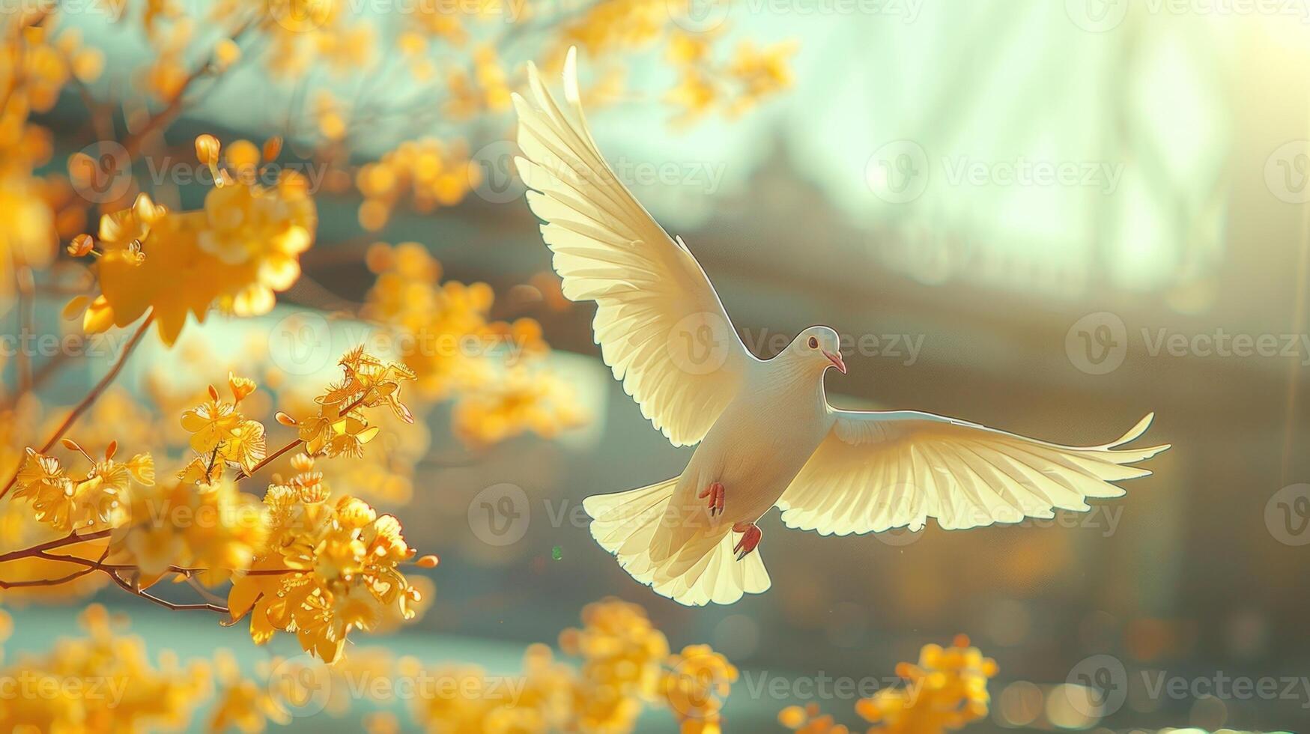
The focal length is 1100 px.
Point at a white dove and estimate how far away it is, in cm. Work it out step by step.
Position in the image: (760, 401)
Opposite edges: (519, 171), (1048, 517)
Size in the image = √((1048 − 519)² + (517 − 171)²) = 632 px
Actual size ≈ 43.5 cm
Depth = focal length × actual size ÷ size in the image = 1100 × 43.5 ÷ 632 = 75.7 cm
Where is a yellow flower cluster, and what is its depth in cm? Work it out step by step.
Position in the image: (202, 253)
Opposite edges: (66, 311), (312, 206)
Size in the image = √((312 − 66)² + (311 − 206)²) = 267 px
Actual size ≈ 12.1 cm
Depth = focal length × actual size ÷ size in the image = 1100 × 12.1 ÷ 267 = 49.9 cm
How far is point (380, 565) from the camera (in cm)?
57.8
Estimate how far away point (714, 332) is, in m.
0.756
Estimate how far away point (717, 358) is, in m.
0.761
